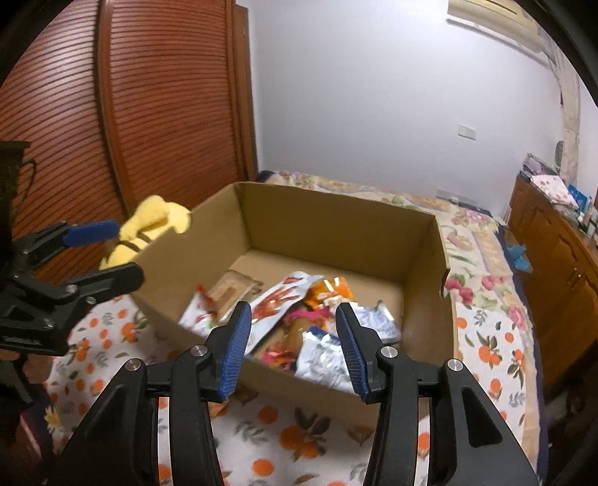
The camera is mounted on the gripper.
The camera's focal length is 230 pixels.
- Does the open cardboard box near <336, 228> appear deeper in the image than the yellow plush toy near <150, 224>?
= no
- Please report the distance between the lens and the silver packet near <374, 322>. Report lengths in centimeters. Just the number.
= 25.6
- What distance separates the red-and-white chicken-feet packet near <280, 299> from the camera, in centimeters? Just the number.
= 28.0
- Where along the depth axis is the surface at <457, 308>, counting from the camera, in centimeters? Just the number.
= 27.8
- the depth at the surface at <324, 217>, in centimeters? Just the number.
= 32.2
- How far is the surface at <216, 312> from where the picture was taken, in centimeters? Just the number.
= 25.3
- i need the depth for the surface at <175, 181>
Report lengths in centimeters. Just the number.
= 85.7
